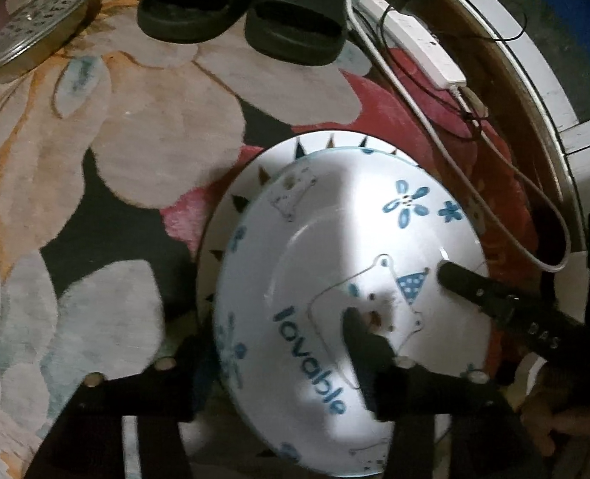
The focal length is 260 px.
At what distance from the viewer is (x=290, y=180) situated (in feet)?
0.400

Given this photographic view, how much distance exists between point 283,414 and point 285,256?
80mm

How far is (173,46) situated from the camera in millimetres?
158

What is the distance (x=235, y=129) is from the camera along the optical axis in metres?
0.165

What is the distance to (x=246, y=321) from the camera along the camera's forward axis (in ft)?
0.368

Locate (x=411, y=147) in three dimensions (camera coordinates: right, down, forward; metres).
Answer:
(0.112, -0.089, 0.223)

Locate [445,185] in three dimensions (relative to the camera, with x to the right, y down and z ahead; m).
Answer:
(0.153, -0.056, 0.232)

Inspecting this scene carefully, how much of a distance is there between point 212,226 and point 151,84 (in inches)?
5.19

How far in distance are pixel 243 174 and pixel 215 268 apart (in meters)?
0.050

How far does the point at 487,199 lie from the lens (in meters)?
0.266

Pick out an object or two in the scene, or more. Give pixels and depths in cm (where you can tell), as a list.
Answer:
- power strip (417, 45): 24.0 cm
- round tin (34, 28)
- bear (390, 291): 15.7 cm
- flowery rug (76, 134): 12.4 cm

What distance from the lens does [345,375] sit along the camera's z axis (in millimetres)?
133

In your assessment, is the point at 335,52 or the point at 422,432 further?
the point at 335,52

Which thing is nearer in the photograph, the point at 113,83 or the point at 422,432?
the point at 422,432

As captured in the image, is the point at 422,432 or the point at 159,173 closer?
the point at 422,432

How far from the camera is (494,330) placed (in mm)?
228

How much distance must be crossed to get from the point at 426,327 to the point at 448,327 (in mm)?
19

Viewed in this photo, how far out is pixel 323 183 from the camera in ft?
0.456
